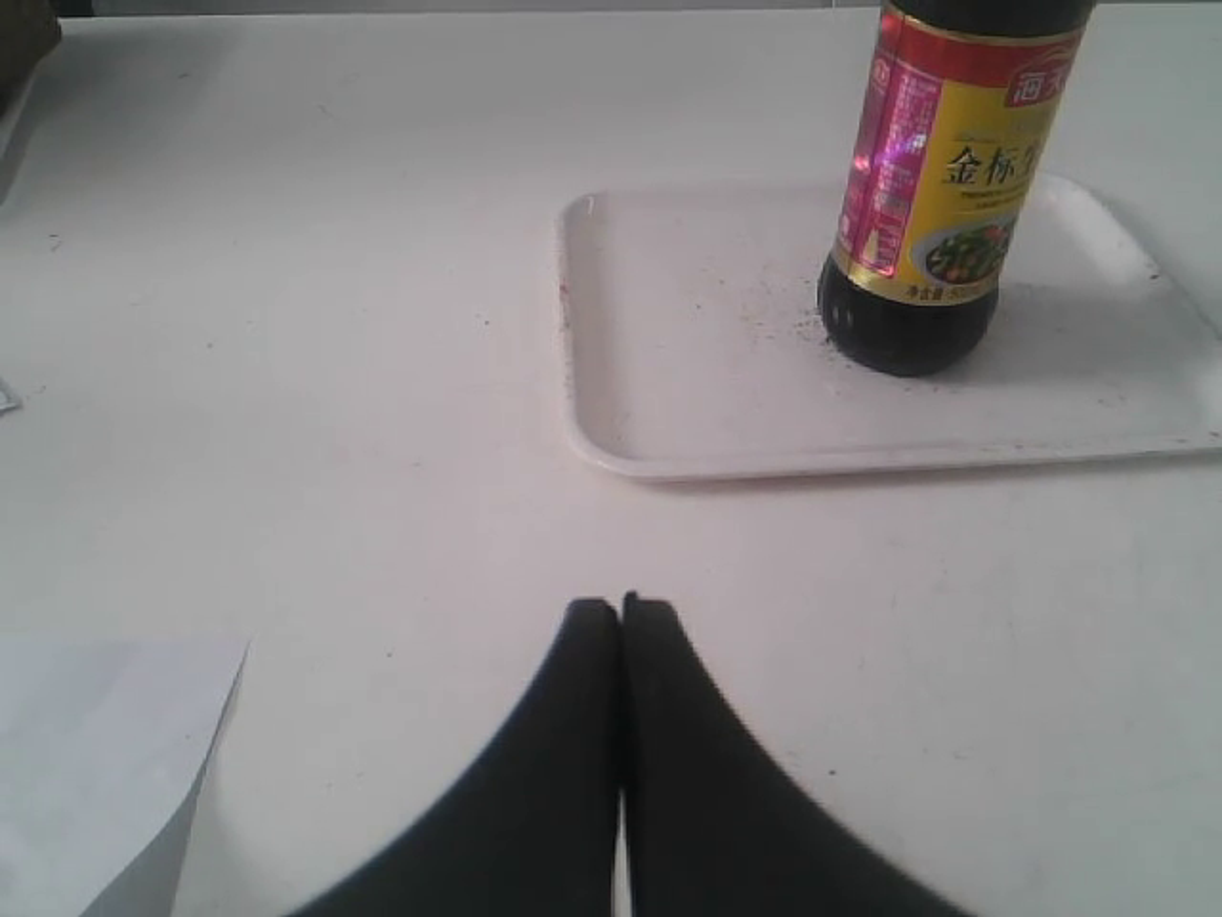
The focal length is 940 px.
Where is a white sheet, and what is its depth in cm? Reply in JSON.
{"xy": [96, 767], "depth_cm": 25.2}
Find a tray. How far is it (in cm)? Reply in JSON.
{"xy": [667, 362], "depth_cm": 37.5}
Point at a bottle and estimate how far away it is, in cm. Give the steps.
Location: (946, 182)
Edges: (856, 143), (1023, 198)
Apparent span = √((1023 − 856)² + (198 − 143)²) = 176 px
True span ≈ 5.8 cm
Distance from the camera = focal length × true span / apparent span = 940 × 5.8 / 176 = 31.0 cm
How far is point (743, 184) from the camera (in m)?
0.478
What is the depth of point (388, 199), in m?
0.473
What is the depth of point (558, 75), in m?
0.585
